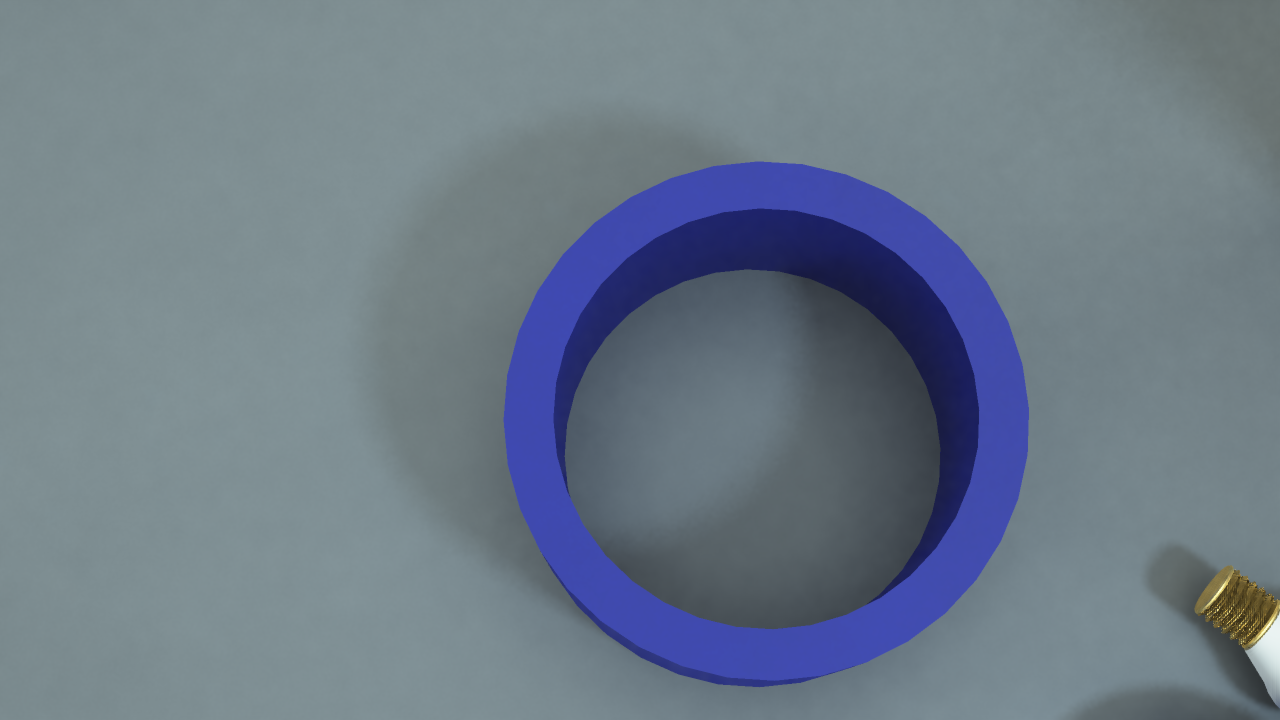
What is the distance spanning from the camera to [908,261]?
358 mm

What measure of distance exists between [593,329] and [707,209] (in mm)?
37

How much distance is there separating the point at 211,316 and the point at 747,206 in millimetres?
118

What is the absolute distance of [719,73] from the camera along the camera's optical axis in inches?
16.33

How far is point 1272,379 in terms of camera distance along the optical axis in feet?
1.319

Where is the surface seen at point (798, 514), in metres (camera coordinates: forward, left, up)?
(0.397, -0.032, -0.031)

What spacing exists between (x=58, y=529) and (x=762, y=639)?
0.488ft

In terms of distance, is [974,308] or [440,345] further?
[440,345]

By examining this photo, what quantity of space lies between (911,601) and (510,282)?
11.2 cm

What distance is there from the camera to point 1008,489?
13.77 inches

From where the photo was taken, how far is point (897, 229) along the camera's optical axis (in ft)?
1.177

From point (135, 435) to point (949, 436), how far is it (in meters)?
0.164

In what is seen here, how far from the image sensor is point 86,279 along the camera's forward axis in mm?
407

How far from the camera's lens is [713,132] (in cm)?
41.2

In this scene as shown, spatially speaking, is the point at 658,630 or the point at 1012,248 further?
the point at 1012,248

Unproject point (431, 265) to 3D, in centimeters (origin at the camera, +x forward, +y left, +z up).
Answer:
(40.7, 4.3, 1.9)

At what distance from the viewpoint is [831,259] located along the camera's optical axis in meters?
0.385

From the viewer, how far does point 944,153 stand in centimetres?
41.1

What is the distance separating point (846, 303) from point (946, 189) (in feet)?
0.105

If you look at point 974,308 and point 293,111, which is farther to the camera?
point 293,111

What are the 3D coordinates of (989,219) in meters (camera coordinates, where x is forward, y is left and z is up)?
(0.409, -0.072, 0.029)
